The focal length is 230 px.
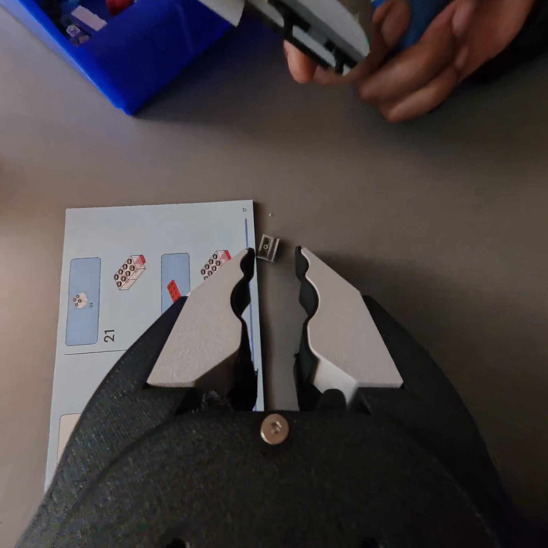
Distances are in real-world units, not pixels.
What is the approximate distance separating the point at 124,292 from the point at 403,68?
0.675ft

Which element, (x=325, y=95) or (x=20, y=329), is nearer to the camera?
(x=20, y=329)

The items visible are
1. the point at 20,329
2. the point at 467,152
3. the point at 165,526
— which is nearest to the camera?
the point at 165,526

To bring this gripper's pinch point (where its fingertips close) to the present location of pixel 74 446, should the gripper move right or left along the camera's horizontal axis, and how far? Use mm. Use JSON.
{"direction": "left", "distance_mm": 44}

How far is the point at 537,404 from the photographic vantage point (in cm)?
15.0

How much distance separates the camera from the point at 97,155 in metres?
0.164

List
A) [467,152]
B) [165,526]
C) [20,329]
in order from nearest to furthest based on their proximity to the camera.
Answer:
1. [165,526]
2. [20,329]
3. [467,152]

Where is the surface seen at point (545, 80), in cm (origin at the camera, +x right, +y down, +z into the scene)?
(22.1, -15.8, 18.8)

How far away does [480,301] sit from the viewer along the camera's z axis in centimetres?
15.9

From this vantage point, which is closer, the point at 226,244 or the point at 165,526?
the point at 165,526

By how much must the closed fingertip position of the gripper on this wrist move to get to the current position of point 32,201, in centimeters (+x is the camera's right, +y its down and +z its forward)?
(-16.5, -3.3, 0.4)

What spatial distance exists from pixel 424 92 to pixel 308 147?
73 mm

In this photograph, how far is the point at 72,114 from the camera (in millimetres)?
167

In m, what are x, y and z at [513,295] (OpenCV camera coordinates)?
(0.167, 0.015, 0.160)

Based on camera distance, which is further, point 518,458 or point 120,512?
point 518,458

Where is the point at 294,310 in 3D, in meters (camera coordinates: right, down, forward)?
(0.014, 0.024, 0.154)

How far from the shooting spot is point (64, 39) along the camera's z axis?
106mm

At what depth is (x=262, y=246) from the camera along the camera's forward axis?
158 millimetres

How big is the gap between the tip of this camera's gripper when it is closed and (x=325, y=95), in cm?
13.1

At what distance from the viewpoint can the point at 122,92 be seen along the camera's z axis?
136 mm

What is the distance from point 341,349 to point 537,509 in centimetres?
19.7

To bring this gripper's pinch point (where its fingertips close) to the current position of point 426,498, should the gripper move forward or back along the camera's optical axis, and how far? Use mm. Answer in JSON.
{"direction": "back", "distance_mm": 111}

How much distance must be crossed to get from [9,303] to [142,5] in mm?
191

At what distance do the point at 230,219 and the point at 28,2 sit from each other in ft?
0.393

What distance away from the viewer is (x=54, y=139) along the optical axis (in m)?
0.164

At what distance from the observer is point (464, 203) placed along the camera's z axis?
169 millimetres

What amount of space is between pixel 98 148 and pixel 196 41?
9.8 cm
